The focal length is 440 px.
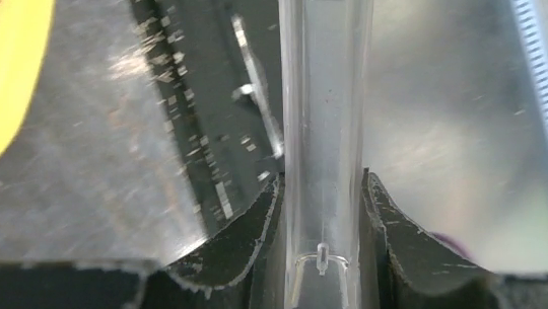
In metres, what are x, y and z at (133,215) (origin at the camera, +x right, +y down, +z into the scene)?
(-0.110, 0.048, 0.368)

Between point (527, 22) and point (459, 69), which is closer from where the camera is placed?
point (459, 69)

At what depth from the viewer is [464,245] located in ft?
1.645

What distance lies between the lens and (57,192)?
34.7 cm

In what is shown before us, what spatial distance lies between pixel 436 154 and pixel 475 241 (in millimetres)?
120

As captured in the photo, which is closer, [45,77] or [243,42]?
[45,77]

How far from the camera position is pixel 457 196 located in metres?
0.500

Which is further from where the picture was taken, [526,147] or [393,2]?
[526,147]

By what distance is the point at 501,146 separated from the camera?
53.4cm

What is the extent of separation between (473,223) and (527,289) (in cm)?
53.0

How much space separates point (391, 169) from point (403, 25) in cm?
16.6

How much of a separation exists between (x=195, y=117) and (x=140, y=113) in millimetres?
44

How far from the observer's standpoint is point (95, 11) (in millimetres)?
362

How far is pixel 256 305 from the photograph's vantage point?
72mm

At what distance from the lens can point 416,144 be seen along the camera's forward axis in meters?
0.479

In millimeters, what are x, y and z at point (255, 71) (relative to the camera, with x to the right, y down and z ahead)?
(-16, -77, 408)

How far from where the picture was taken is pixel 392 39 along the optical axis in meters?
0.472

